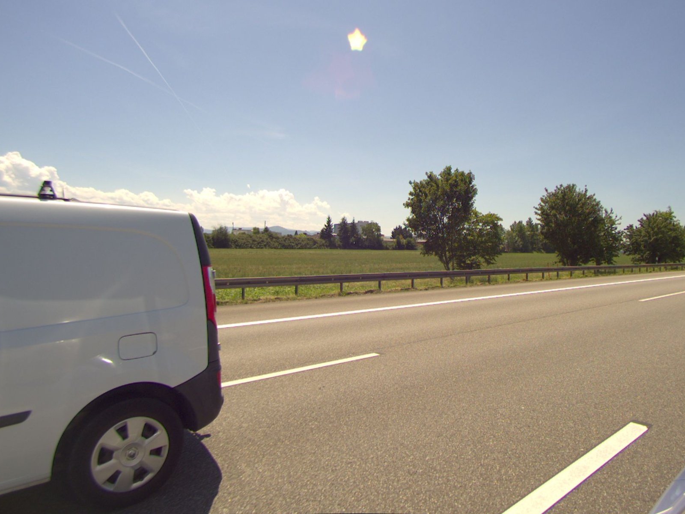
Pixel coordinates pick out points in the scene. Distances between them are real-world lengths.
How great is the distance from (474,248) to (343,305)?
20703 mm

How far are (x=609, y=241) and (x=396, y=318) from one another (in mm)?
41577

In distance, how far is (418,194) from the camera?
28.9m

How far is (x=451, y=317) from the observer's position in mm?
9867

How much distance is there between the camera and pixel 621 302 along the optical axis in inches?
492

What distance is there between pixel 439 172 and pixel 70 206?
27.1 m

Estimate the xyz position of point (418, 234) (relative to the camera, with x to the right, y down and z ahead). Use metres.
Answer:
(5.23, -1.53, 29.04)

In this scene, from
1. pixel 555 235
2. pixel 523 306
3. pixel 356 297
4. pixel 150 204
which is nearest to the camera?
pixel 150 204

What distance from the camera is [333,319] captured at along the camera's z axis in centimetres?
960

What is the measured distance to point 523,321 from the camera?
9.15 metres

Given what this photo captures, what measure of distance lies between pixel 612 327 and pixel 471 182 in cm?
2023

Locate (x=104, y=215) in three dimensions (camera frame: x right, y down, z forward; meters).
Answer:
(-1.45, -0.25, 2.67)

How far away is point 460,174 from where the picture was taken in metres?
27.7

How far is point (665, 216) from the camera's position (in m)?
55.0

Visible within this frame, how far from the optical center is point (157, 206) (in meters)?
2.86

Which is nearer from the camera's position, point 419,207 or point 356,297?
point 356,297

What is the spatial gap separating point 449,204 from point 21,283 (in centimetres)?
2733

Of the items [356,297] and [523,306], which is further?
[356,297]

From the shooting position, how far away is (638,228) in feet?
173

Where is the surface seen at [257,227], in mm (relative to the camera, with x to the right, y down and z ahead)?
(-651, -220, 3288)

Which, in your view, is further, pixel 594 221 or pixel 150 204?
pixel 594 221

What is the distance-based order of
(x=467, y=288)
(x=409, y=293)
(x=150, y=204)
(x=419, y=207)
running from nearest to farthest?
(x=150, y=204), (x=409, y=293), (x=467, y=288), (x=419, y=207)

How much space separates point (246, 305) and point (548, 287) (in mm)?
13106
